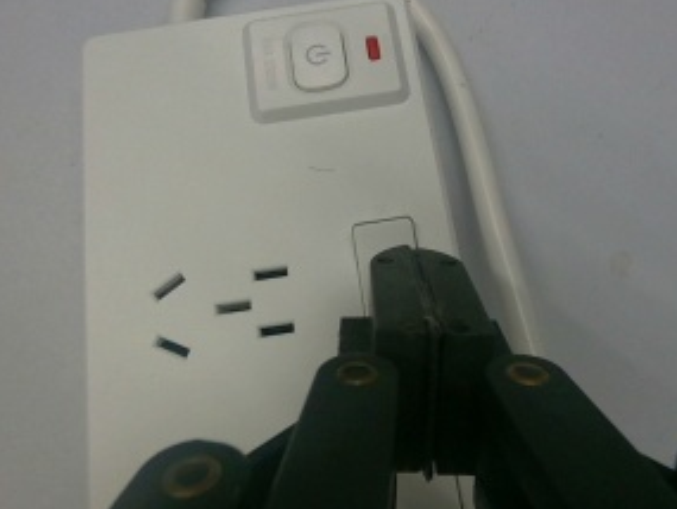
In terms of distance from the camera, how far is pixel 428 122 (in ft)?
0.40

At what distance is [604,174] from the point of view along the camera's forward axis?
0.458 ft

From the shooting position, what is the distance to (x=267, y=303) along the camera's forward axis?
4.50 inches

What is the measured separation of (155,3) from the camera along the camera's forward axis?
16.8 cm

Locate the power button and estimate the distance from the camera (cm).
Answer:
[317,58], 12.6 cm

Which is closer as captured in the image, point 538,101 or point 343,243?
point 343,243

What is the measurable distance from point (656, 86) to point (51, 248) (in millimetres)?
180

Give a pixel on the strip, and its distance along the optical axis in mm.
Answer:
[222, 179], 123 mm

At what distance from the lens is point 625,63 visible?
14.7 centimetres

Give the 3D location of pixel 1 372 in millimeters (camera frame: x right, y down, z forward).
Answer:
(-90, 32, 142)

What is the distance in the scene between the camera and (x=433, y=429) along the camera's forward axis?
0.08m

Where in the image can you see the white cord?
(488, 227)

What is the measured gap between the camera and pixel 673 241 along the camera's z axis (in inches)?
5.24

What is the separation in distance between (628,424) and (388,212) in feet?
0.26

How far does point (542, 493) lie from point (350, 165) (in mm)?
84

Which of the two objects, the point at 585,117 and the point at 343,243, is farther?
the point at 585,117

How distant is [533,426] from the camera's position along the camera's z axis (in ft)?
0.20

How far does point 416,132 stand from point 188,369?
0.07 meters

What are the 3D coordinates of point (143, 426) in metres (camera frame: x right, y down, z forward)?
(-0.041, 0.037, 0.111)

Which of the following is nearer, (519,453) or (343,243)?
(519,453)
